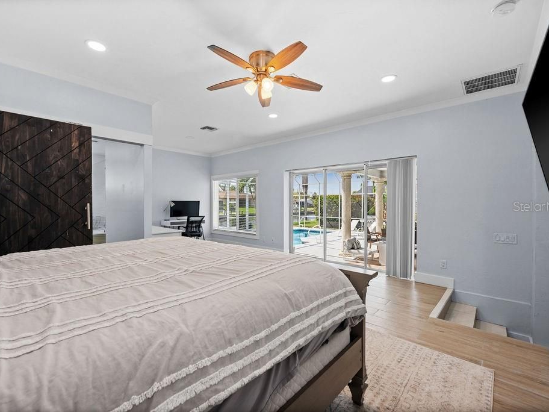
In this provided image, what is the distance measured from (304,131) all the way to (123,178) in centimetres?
351

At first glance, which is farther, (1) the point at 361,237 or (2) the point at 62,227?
(1) the point at 361,237

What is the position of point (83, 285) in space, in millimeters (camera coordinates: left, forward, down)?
(878, 1143, 367)

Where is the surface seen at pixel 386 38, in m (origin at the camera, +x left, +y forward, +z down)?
(-1.02, 2.43, -1.53)

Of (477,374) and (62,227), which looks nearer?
(477,374)

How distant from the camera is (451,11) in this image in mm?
2108

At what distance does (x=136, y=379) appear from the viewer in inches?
26.1

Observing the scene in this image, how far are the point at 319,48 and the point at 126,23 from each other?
1741 mm

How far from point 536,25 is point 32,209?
5117mm

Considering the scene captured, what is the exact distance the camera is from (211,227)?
25.5 ft

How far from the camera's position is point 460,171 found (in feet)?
12.3

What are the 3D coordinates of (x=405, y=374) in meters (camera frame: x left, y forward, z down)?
(-0.96, 1.95, 1.24)

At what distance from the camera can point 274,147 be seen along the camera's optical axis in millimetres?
6155

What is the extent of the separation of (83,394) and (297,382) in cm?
88

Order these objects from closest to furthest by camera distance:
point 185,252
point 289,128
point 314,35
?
point 185,252, point 314,35, point 289,128

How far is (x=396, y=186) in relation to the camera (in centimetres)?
444

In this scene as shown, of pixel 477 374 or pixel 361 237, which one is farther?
pixel 361 237

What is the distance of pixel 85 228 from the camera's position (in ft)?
10.3

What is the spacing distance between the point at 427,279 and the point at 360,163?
215 cm

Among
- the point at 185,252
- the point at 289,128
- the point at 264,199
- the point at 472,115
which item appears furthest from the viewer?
the point at 264,199

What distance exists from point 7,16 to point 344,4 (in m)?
2.73

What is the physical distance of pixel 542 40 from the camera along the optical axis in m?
2.35

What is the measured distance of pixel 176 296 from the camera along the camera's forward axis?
1028mm
